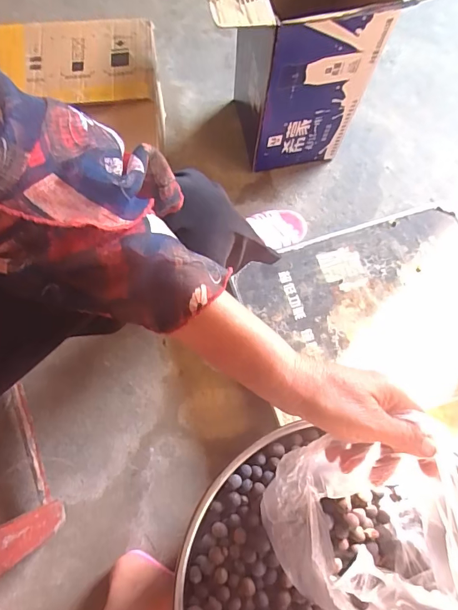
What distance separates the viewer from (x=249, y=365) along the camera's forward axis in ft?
0.946

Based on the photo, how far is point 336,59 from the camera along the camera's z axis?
630 millimetres

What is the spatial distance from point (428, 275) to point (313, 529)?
19.81 inches

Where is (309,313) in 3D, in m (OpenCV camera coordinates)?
(0.126, 0.017, 0.668)

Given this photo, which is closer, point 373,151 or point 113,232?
point 113,232

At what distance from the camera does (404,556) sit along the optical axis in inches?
14.61

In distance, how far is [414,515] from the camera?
386mm

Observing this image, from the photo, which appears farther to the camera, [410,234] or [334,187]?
[334,187]

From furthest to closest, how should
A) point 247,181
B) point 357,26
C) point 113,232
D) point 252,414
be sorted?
point 247,181 → point 252,414 → point 357,26 → point 113,232

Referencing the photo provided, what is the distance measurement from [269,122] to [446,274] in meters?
0.383

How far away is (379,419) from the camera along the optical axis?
278 millimetres

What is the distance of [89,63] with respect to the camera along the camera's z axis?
2.198 ft

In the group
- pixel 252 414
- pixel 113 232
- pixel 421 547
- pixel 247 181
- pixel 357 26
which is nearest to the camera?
pixel 113 232

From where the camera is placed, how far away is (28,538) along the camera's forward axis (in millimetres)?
486

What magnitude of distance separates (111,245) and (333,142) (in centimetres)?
66.0

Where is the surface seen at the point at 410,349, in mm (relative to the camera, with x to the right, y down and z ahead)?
(281, 72, 656)

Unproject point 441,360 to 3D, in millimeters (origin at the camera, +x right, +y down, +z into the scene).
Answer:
(327, 90, 654)

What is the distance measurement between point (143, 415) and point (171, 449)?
7.5 cm

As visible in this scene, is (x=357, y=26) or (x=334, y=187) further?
(x=334, y=187)

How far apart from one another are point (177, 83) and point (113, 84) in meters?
0.260

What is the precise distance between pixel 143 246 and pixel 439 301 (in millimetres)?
568

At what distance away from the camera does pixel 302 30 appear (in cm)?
56.8

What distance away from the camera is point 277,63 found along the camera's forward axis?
61.6cm
